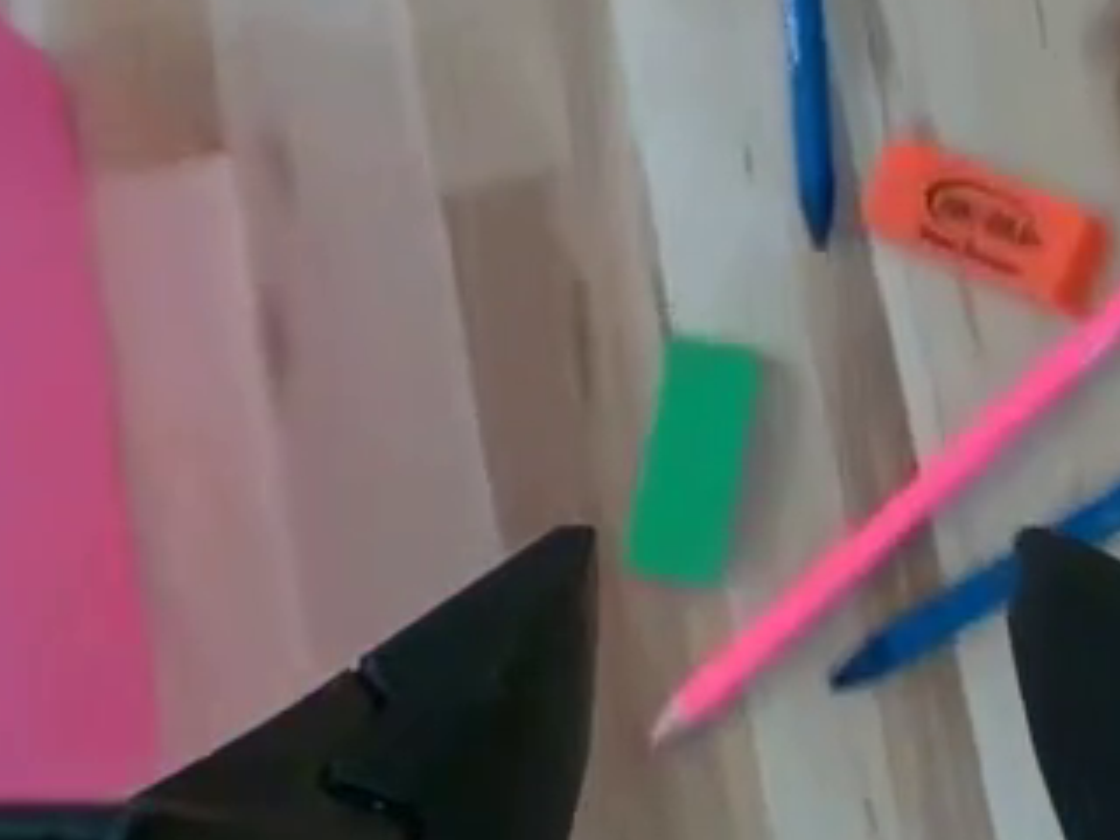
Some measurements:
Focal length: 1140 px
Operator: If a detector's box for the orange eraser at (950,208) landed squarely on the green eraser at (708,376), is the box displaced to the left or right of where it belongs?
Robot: left
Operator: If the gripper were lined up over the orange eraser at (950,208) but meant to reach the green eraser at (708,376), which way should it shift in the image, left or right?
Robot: left
